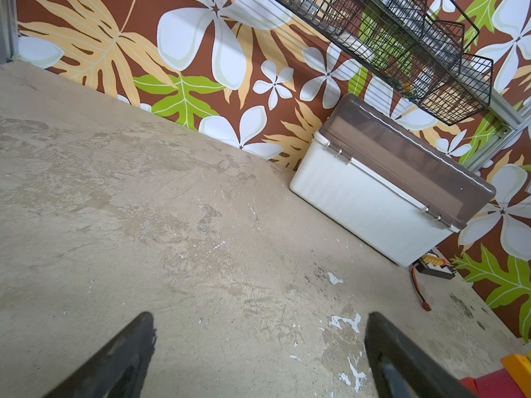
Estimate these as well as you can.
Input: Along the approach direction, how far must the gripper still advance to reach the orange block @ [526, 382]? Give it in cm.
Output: Around 3.6cm to go.
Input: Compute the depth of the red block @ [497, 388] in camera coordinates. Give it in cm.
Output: Estimated at 19.5cm.
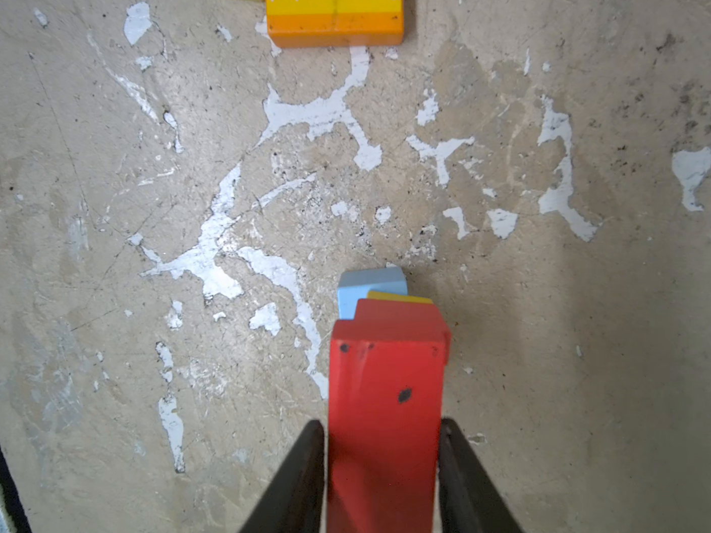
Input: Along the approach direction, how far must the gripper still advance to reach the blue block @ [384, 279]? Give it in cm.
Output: Around 6.6cm to go.
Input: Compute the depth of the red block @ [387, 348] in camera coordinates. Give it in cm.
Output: Estimated at 8.4cm.
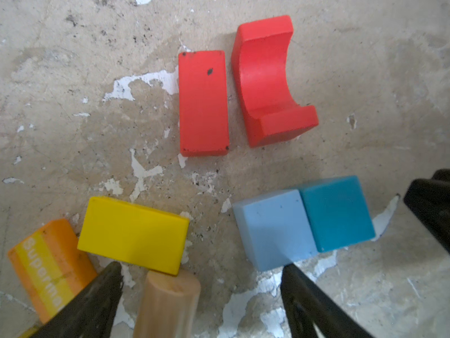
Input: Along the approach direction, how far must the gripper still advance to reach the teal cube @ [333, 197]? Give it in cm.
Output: Around 1.4cm to go.
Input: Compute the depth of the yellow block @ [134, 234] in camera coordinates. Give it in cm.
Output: Estimated at 10.6cm.
